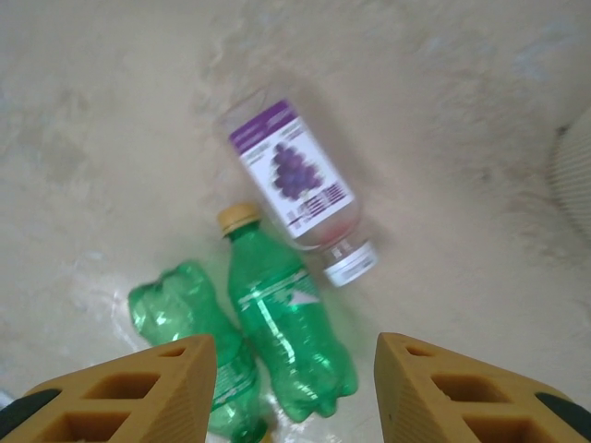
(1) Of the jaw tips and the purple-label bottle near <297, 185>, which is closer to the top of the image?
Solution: The purple-label bottle near <297, 185>
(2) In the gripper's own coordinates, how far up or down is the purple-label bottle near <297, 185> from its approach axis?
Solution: Down 1.0 in
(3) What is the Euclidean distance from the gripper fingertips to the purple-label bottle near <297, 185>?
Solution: Around 7.2 in
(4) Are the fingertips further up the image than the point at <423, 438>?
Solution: Yes
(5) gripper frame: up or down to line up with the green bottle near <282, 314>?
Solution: Down
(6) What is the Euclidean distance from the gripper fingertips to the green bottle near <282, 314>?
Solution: Around 6.1 in
